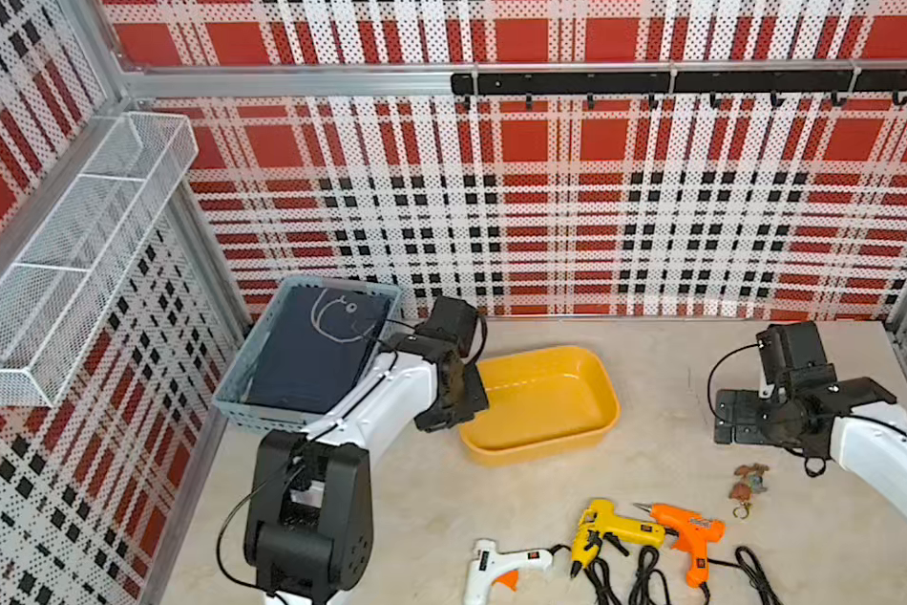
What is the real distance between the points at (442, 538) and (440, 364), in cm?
31.8
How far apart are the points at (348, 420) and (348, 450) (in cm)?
3.8
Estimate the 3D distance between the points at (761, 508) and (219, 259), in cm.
95.5
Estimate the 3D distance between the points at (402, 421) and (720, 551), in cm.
50.2
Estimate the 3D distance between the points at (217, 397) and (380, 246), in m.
0.354
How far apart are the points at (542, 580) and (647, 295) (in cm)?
57.9
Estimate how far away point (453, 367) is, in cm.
78.4
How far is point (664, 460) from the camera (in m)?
1.054
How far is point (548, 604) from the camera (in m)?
0.913
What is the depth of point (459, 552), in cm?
95.8
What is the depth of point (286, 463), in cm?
57.8
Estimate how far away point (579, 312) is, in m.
1.282
